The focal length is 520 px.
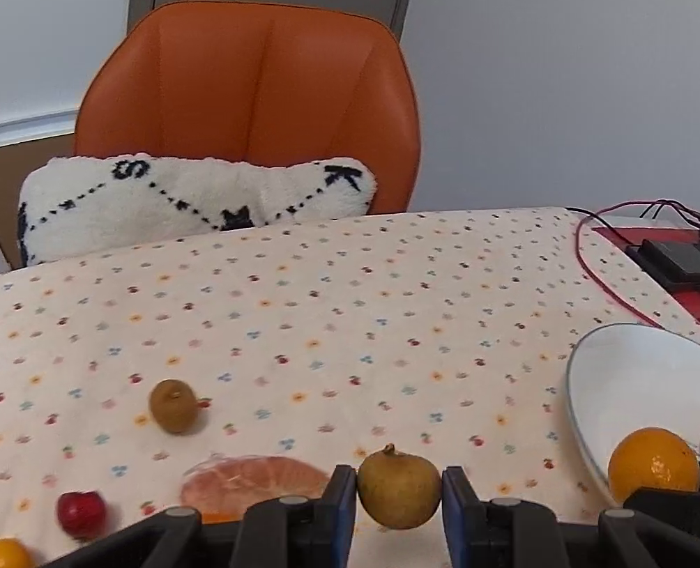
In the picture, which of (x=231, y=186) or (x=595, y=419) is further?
(x=231, y=186)

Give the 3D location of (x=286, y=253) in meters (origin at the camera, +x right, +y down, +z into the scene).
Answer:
(-0.050, -0.025, 0.407)

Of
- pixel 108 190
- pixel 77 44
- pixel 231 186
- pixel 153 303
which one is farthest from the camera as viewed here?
pixel 77 44

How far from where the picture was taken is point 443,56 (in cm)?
145.9

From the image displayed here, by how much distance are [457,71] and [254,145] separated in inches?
36.20

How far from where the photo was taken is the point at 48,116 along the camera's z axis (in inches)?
50.33

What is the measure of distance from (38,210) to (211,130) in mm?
264

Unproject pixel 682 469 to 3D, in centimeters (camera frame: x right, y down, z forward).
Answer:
(12.3, 6.6, 15.5)

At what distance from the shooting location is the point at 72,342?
28.9cm

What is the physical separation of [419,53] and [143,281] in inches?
57.49

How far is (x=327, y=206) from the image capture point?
0.639 m

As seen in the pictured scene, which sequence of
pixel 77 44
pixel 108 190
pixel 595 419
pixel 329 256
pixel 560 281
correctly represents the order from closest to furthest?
pixel 595 419, pixel 329 256, pixel 560 281, pixel 108 190, pixel 77 44

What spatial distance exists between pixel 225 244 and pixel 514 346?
233mm

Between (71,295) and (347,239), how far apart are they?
0.227 meters

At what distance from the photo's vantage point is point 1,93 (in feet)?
3.801

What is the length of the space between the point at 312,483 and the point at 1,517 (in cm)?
15.6

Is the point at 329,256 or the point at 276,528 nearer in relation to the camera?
the point at 276,528

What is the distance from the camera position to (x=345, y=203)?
2.107 feet

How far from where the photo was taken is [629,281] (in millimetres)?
471

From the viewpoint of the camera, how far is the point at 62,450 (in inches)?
8.93

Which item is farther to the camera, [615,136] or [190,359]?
[615,136]

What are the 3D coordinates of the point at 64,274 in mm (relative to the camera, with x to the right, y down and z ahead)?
(-212, -14, 344)

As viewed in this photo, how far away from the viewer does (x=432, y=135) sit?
155.2 cm
